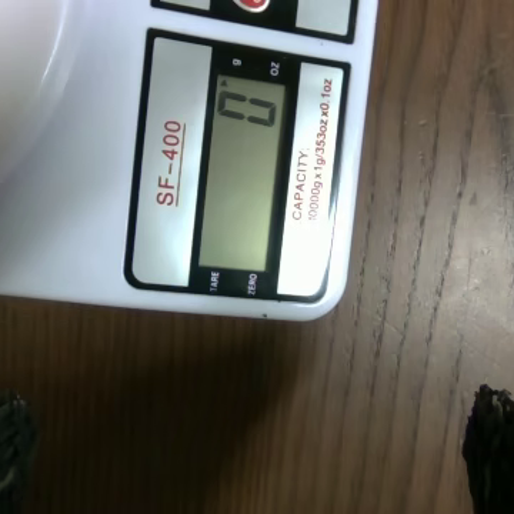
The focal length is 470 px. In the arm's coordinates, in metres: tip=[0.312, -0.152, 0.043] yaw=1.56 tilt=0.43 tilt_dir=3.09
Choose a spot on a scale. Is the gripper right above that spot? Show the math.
Scale: pixel (170, 206)
Going straight down, the gripper lands at: (248, 359)
Gap right in the picture ≈ -0.021 m
Gap up in the picture ≈ 0.046 m
Picture right, in the arm's axes = (cos(yaw), sin(yaw)) = (cos(1.56), sin(1.56)) = (0.011, 1.000)
Picture up, in the arm's axes = (-sin(yaw), cos(yaw)) = (-1.000, 0.011)
Move = gap right × picture right + gap up × picture up = -0.021 × (0.011, 1.000) + 0.046 × (-1.000, 0.011) = (-0.046, -0.020) m
Target = tip + move = (0.312, -0.152) + (-0.046, -0.020) = (0.266, -0.172) m
Distance to move = √((-0.046)² + (-0.020)²) = 0.050 m
Lined up (within 0.02 m)? 0.050 ≥ 0.02, so no
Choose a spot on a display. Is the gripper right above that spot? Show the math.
Display: pixel (246, 137)
Going straight down, the gripper lands at: (248, 359)
Gap right in the picture ≈ -0.002 m
Gap up in the picture ≈ 0.066 m
Picture right, in the arm's axes = (cos(yaw), sin(yaw)) = (cos(1.56), sin(1.56)) = (0.011, 1.000)
Picture up, in the arm's axes = (-sin(yaw), cos(yaw)) = (-1.000, 0.011)
Move = gap right × picture right + gap up × picture up = -0.002 × (0.011, 1.000) + 0.066 × (-1.000, 0.011) = (-0.066, -0.001) m
Target = tip + move = (0.312, -0.152) + (-0.066, -0.001) = (0.246, -0.153) m
Distance to move = √((-0.066)² + (-0.001)²) = 0.066 m
Lined up (within 0.02 m)? 0.066 ≥ 0.02, so no
